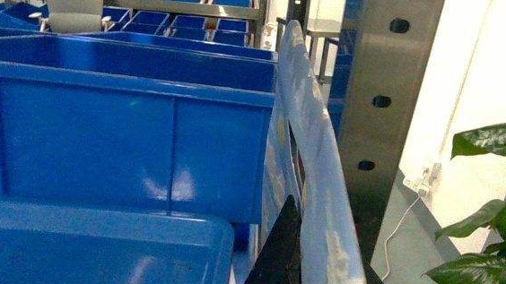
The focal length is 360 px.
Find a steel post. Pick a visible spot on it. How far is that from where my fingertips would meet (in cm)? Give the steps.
Where the fingertips would meet: at (301, 202), depth ≈ 10.1 cm
Steel post: at (406, 35), depth ≈ 21.6 cm
Ahead = object depth - fingertip depth = 21.6 - 10.1 = 11.5 cm
Right of the fingertips ≈ 7.4 cm
Down from the fingertips ≈ -7.5 cm
Total distance = sqrt(ahead^2 + right^2 + down^2) = sqrt(11.5^2 + 7.4^2 + (-7.5)^2) = 15.6 cm
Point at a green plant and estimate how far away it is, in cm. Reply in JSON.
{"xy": [505, 241], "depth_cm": 92.1}
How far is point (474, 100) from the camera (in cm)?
139.5
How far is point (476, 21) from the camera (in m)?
1.385
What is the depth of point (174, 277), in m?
0.359
